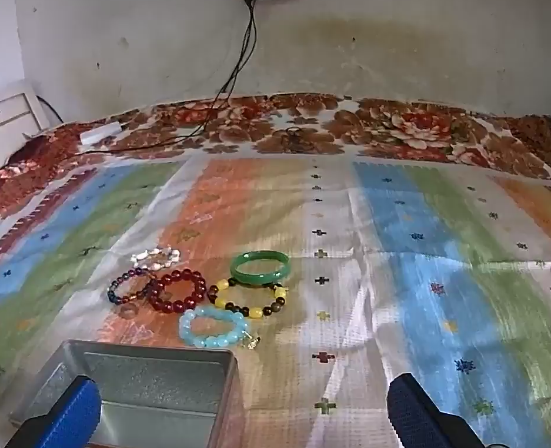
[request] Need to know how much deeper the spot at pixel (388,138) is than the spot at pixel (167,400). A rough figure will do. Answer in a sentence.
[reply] The gap is 69 cm.
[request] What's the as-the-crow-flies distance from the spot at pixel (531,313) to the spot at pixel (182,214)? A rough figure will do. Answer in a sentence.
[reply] It comes to 53 cm.
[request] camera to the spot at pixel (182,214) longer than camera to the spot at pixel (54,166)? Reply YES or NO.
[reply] NO
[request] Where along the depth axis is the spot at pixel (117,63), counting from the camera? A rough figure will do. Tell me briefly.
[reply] Around 111 cm.
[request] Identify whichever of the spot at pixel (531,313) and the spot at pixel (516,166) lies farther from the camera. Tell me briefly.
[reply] Looks like the spot at pixel (516,166).
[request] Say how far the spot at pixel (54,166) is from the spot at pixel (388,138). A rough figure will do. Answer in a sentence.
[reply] They're about 92 cm apart.
